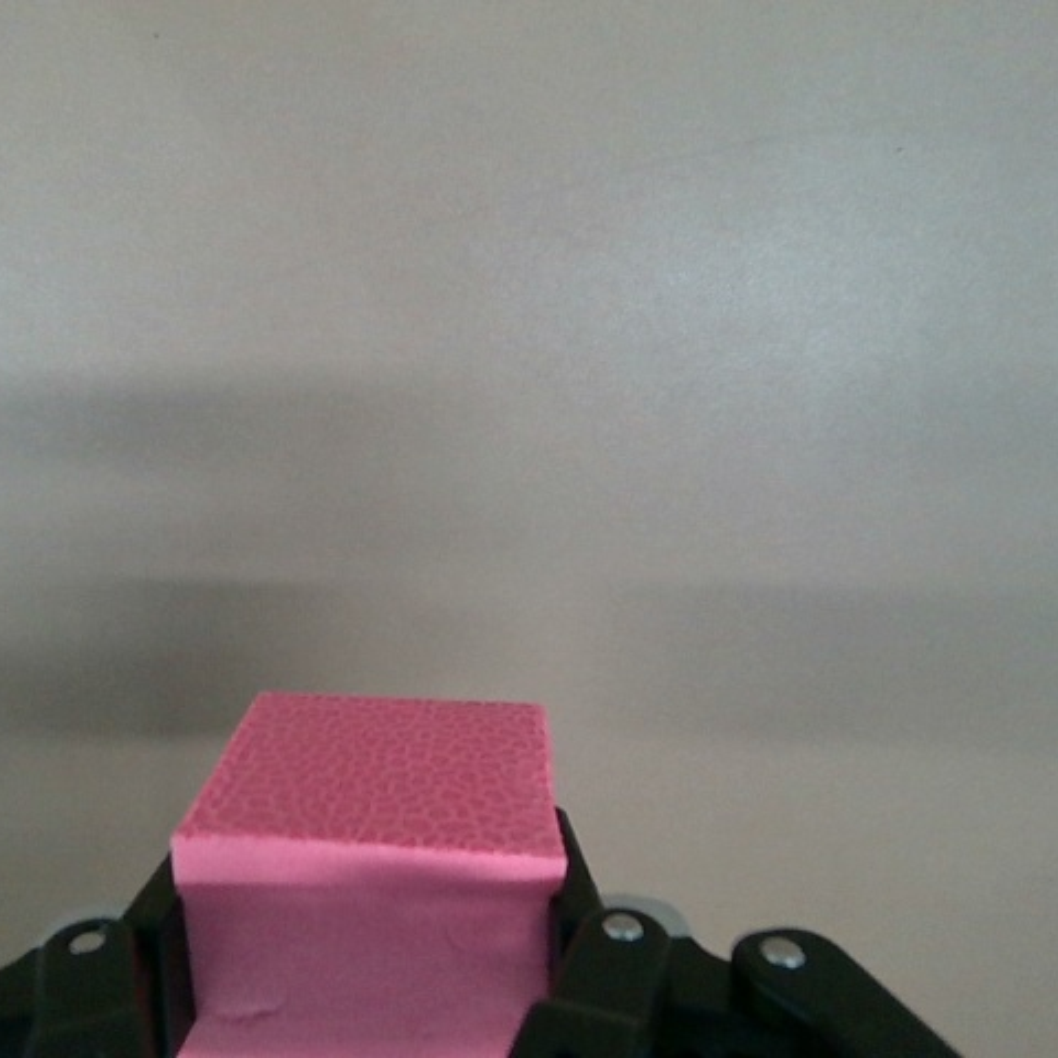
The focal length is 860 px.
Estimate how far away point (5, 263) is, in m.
0.32
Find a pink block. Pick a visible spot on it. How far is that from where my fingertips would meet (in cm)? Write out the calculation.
Where the fingertips would meet: at (381, 843), depth ≈ 16.4 cm
Pink block: at (371, 854), depth ≈ 12.2 cm
Forward = object depth - fingertip depth = 12.2 - 16.4 = -4.2 cm
Right of the fingertips ≈ 0.1 cm
Down from the fingertips ≈ -1.4 cm
Total distance = √(forward² + right² + down²) = √((-4.2)² + 0.1² + (-1.4)²) = 4.4 cm
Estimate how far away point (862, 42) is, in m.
0.30
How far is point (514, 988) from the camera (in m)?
0.12
